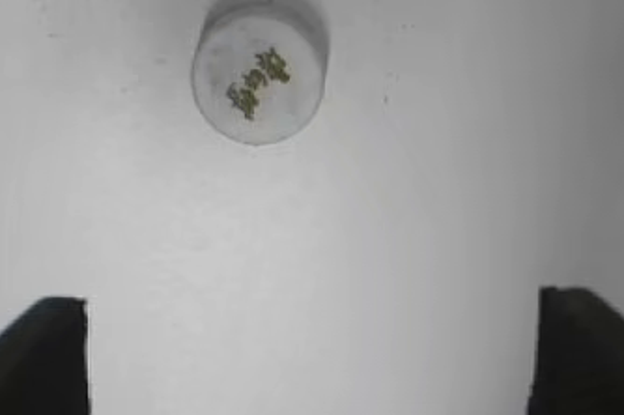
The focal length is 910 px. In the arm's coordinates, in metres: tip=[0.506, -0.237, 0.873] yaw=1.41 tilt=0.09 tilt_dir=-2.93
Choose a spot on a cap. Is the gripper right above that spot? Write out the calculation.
Cap: at (260, 77)
Going straight down, the gripper lands at: (323, 139)
Gap right in the picture: about -0.014 m
Gap up in the picture: about 0.017 m
Picture right, in the arm's axes = (cos(yaw), sin(yaw)) = (cos(1.41), sin(1.41)) = (0.160, 0.987)
Picture up, in the arm's axes = (-sin(yaw), cos(yaw)) = (-0.987, 0.160)
Move = gap right * picture right + gap up * picture up = -0.014 * (0.160, 0.987) + 0.017 * (-0.987, 0.160) = (-0.019, -0.011) m
New position = tip + move = (0.506, -0.237) + (-0.019, -0.011) = (0.487, -0.248) m
Distance to move = sqrt((-0.019)^2 + (-0.011)^2) = 0.022 m
Lined up (within 0.02 m)? 0.022 >= 0.02, so no
